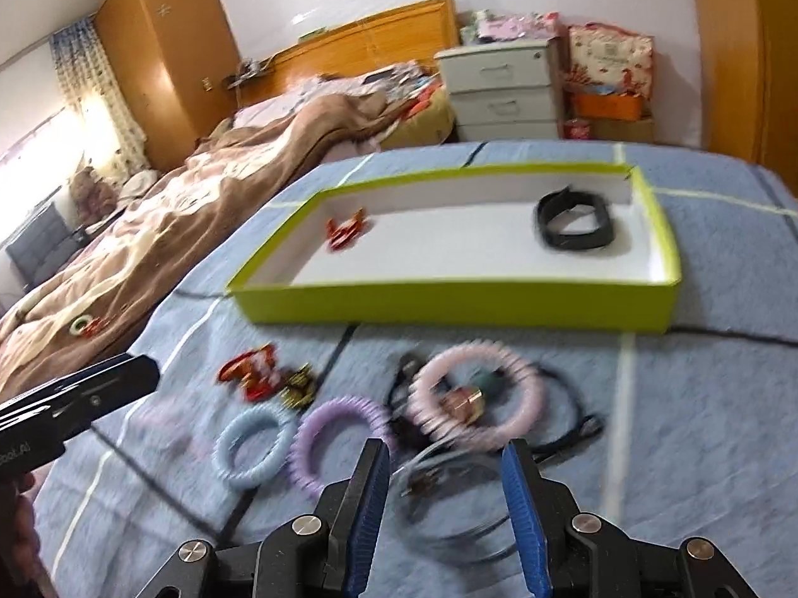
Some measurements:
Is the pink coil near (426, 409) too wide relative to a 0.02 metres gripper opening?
yes
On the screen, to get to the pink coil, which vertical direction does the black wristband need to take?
down
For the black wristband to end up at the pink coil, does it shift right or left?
left
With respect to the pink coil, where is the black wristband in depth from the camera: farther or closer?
farther
